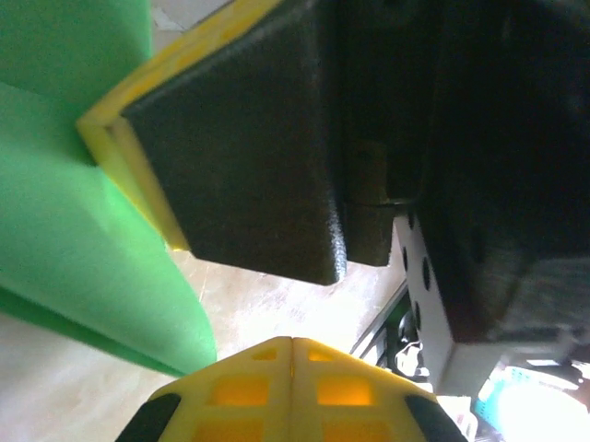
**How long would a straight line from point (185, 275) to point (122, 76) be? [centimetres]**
Approximately 6.5cm.

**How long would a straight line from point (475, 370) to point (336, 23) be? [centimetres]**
Approximately 6.0cm.

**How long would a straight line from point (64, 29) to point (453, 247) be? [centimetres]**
Approximately 9.8cm.

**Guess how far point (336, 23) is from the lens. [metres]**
Approximately 0.050m.

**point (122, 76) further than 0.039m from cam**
Yes.

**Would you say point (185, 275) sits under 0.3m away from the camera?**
Yes.

